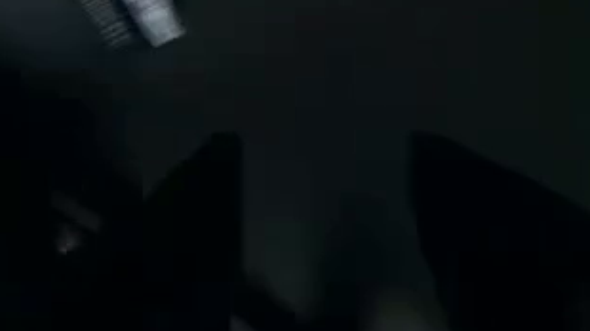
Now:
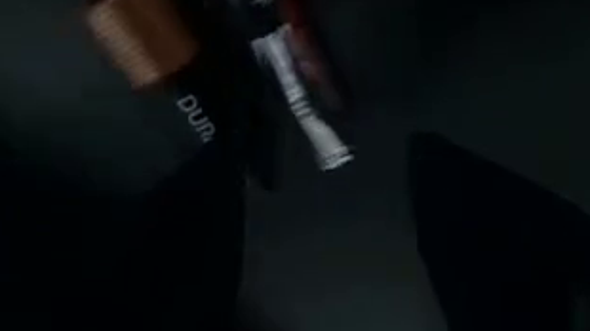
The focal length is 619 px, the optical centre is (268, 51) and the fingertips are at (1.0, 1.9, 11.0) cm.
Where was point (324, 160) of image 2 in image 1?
[156, 37]
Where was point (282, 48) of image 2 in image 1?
out of view
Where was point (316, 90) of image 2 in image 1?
out of view
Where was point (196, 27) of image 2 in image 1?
out of view
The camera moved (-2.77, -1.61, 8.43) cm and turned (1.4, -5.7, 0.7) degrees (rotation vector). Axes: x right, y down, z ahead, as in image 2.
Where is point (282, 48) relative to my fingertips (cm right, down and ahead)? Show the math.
Match in image 1: out of view, so can't triangulate
Estimated depth: about 10.8 cm
Right of the camera = (x - centre x) * depth / focal length = (282 - 268) * 10.8 / 619 = 0.2 cm
Down from the camera = (y - centre y) * depth / focal length = (48 - 51) * 10.8 / 619 = -0.1 cm
Offset = (right, down, depth) - fingertips = (0.2, -0.1, 10.8) - (1.0, 1.9, 11.0) = (-0.8, -2.0, -0.2) cm
If I closed now, would that point be between the fingertips? no
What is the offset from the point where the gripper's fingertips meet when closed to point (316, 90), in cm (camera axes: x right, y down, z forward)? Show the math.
Match in image 1: out of view, so can't triangulate
Estimated depth: about 11.7 cm
Right of the camera = (x - centre x) * depth / focal length = (316 - 268) * 11.7 / 619 = 0.9 cm
Down from the camera = (y - centre y) * depth / focal length = (90 - 51) * 11.7 / 619 = 0.7 cm
Offset = (right, down, depth) - fingertips = (0.9, 0.7, 11.7) - (1.0, 1.9, 11.0) = (-0.1, -1.2, 0.7) cm
If I closed now, would that point be between the fingertips? maybe
